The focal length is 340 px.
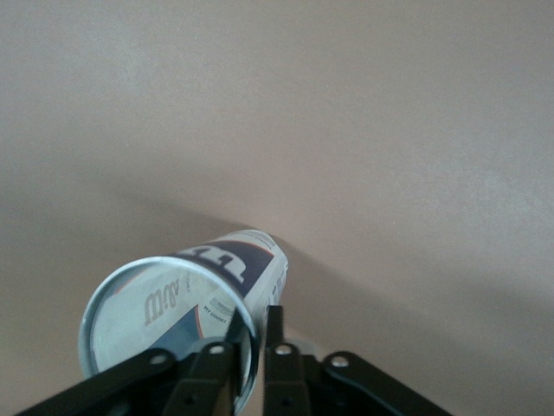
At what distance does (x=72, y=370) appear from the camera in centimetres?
38.0

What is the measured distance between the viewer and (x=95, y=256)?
0.36m

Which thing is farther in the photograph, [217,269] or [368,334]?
[368,334]

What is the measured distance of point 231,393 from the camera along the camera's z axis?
116mm

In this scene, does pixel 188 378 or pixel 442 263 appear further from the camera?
pixel 442 263

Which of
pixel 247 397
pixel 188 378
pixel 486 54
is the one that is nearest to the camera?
pixel 188 378

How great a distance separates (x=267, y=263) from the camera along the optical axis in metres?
0.22

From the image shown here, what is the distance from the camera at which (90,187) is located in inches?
13.96

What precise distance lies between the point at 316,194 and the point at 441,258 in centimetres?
13.4

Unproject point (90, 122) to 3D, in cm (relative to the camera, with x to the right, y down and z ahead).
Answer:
(-19.7, -9.3, 34.7)

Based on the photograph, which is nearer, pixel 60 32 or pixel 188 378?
pixel 188 378

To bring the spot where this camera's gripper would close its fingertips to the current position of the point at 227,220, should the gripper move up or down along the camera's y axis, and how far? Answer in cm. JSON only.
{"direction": "up", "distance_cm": 5.3}

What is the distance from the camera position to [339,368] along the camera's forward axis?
0.11 m

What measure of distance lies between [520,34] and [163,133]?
342 millimetres

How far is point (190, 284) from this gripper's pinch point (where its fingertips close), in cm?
7.9

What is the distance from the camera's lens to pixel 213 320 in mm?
225

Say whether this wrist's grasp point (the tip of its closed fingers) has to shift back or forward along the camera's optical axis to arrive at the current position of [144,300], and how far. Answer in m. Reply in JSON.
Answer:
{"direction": "forward", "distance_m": 0.022}

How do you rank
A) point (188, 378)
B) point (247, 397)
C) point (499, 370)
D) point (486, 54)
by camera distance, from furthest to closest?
point (499, 370) → point (486, 54) → point (247, 397) → point (188, 378)

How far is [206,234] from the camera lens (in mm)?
345

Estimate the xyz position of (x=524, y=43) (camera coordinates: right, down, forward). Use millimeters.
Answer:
(215, -148, 293)

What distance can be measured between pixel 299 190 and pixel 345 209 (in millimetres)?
48

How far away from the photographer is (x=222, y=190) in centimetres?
33.8

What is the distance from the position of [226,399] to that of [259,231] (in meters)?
0.23

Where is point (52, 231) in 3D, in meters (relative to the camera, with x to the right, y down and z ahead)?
(-0.250, 0.022, 0.365)

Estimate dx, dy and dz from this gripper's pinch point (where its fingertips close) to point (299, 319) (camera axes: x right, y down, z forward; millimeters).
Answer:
(30, 48, 179)

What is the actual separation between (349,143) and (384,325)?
0.18 meters

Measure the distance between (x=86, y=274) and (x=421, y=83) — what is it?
394 millimetres
